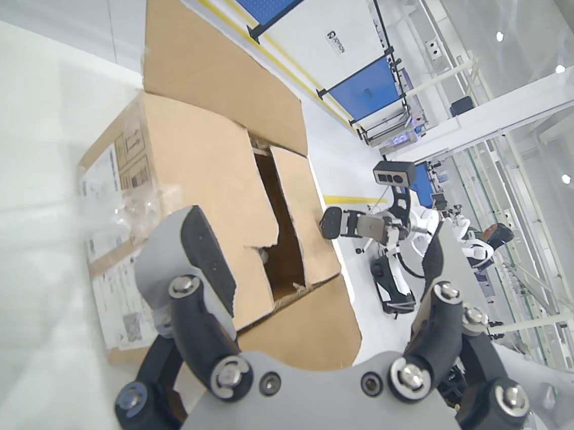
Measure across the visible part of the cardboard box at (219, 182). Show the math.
Real span ≈ 32.4 cm
Endpoints: (95, 215), (307, 160)
Apparent span = √((307 − 95)² + (215 − 160)²) = 219 px
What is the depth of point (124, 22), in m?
1.07
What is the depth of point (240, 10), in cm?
205.7
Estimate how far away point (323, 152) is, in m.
2.96
